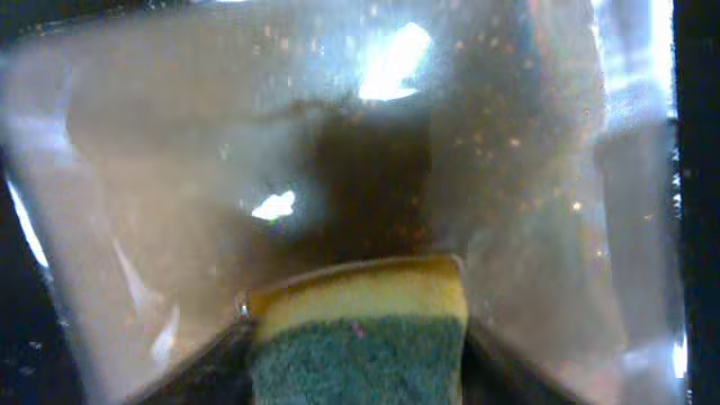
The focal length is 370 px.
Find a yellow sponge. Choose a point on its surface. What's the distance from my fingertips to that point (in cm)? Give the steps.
Where the fingertips would meet: pixel (355, 335), depth ~ 9.5 cm
Yellow sponge: pixel (360, 303), depth ~ 8.0 cm
Forward = object depth - fingertip depth = 8.0 - 9.5 = -1.5 cm
Right of the fingertips ~ 0.1 cm
Down from the fingertips ~ -1.2 cm
Distance = sqrt(forward**2 + right**2 + down**2) = sqrt((-1.5)**2 + 0.1**2 + (-1.2)**2) = 1.9 cm
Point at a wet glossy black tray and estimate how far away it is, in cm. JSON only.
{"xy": [169, 169], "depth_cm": 9.9}
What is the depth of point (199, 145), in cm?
9.8
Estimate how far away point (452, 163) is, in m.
0.096
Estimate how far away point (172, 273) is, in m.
0.103
